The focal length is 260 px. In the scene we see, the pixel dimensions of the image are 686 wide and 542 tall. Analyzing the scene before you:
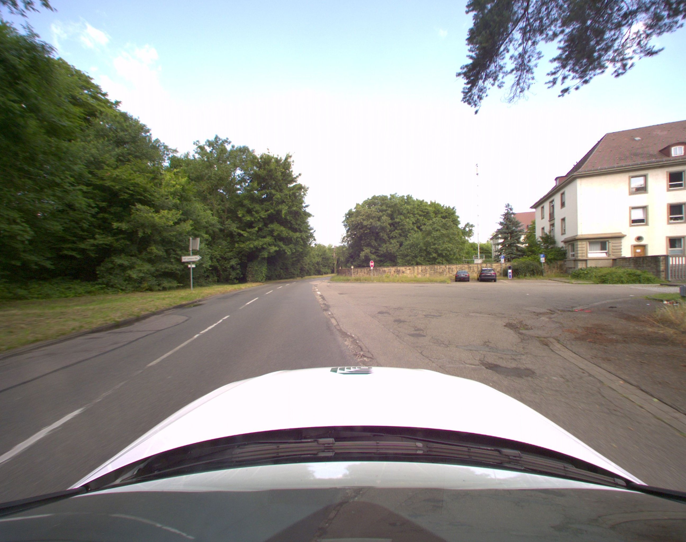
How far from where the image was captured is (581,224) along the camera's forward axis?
30318 millimetres

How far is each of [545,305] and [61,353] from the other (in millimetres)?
16071

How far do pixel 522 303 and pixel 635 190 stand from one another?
30.8 metres

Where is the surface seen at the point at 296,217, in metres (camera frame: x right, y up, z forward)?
(-7.26, 7.33, 36.54)

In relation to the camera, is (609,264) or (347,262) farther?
(347,262)

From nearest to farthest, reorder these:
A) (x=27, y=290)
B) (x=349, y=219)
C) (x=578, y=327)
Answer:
(x=578, y=327), (x=27, y=290), (x=349, y=219)

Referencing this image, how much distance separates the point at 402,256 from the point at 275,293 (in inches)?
1777

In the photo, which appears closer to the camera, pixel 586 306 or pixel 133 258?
pixel 586 306

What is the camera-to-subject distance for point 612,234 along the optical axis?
95.1ft

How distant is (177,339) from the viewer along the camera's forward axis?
5978mm

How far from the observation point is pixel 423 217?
63901mm

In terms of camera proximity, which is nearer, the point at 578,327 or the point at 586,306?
the point at 578,327

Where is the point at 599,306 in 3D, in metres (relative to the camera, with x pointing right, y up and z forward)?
(10.81, -1.55, 11.04)

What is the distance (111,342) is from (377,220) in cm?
5322

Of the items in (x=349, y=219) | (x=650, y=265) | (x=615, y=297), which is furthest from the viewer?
(x=349, y=219)

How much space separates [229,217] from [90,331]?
31.4 meters

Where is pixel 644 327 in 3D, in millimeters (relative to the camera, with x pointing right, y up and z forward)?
(7386, -1421, 6402)

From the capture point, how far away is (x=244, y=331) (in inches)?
257

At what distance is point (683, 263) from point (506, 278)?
1598 cm

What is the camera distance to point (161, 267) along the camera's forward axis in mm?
21036

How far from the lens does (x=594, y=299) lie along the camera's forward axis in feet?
41.8

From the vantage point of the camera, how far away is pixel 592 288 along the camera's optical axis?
16.9m

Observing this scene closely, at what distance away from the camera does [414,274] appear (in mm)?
40815
